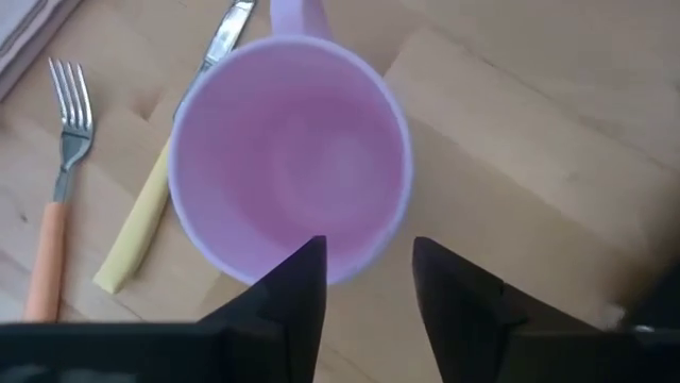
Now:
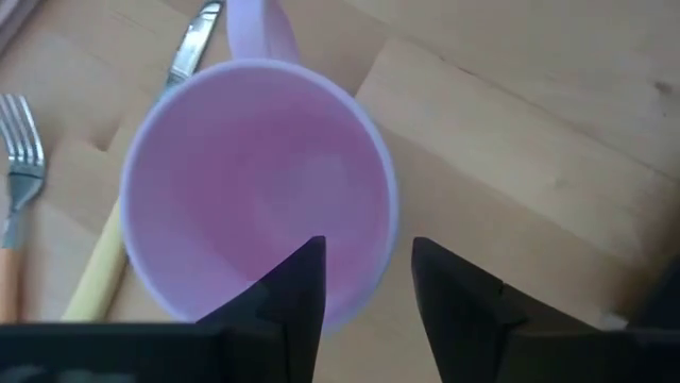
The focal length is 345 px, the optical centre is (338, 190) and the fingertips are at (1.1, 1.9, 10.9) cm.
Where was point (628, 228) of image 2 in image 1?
[636, 224]
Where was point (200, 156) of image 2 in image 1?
[236, 126]
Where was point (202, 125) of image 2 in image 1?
[240, 98]
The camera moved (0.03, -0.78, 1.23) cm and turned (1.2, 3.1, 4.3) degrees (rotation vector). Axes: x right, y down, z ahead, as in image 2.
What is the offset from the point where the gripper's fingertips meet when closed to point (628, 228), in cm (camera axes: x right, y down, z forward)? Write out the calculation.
In image 1: (636, 224)
Lens distortion: small
With the camera's turn undone = (636, 224) rotated by (-1.2, -3.1, -4.3) degrees = (607, 209)
Disparity in x = 607 - 628 = -21 px
Pixels from centre = 607 - 338 = 269 px
Depth = (focal length * move right - pixels from centre * move ahead) / disparity = (345 * 0.03 - 269 * 1.23) / (-21) = (10.35 - 330.87) / (-21) = -320.52 / (-21) = 15.3 cm
Right of the camera = (x - centre x) * depth / focal length = (628 - 338) * 15.3 / 345 = 12.9 cm
Down from the camera = (y - centre y) * depth / focal length = (228 - 190) * 15.3 / 345 = 1.7 cm
From the fingertips = (right, down, depth) - fingertips = (12.9, 1.7, 15.3) - (1.1, 1.9, 10.9) = (11.8, -0.2, 4.4) cm
If I closed now, would that point be between the fingertips? no
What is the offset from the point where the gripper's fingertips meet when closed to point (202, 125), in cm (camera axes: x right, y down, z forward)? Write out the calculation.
In image 1: (240, 98)
Lens distortion: small, but the point shifts too little to triangulate reliably
Depth: about 11.7 cm
Right of the camera = (x - centre x) * depth / focal length = (202 - 338) * 11.7 / 345 = -4.6 cm
Down from the camera = (y - centre y) * depth / focal length = (125 - 190) * 11.7 / 345 = -2.2 cm
From the fingertips = (right, down, depth) - fingertips = (-4.6, -2.2, 11.7) - (1.1, 1.9, 10.9) = (-5.7, -4.1, 0.8) cm
If I closed now, would that point be between the fingertips? no
